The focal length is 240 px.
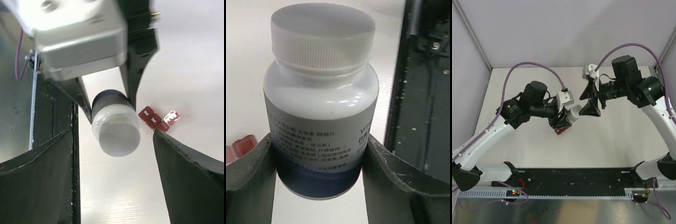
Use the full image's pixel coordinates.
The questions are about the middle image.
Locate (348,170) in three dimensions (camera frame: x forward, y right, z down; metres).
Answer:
(0.122, 0.005, 0.029)

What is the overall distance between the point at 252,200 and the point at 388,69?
1.359ft

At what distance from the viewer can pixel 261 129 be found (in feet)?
1.37

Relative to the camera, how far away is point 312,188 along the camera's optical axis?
0.407 ft

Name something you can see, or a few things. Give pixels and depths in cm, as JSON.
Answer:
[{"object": "bottle", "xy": [320, 101], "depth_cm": 9.0}, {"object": "dark red pill box", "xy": [230, 152], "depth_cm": 38.2}]

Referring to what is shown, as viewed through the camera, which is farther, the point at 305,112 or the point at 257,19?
the point at 257,19

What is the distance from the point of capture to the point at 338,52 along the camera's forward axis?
0.268 ft

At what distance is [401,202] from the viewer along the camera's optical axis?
70 mm

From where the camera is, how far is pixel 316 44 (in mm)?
79

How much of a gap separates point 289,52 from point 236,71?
15.23 inches

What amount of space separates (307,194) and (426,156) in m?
0.36

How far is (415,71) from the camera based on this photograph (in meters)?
0.47

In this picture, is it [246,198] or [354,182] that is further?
[354,182]

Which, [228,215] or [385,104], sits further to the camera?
[385,104]

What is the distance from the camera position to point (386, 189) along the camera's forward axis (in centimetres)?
8.5

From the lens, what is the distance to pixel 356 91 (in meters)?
0.10

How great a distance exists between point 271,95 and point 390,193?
0.190 ft

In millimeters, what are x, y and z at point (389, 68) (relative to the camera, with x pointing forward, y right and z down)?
(465, 98, -83)
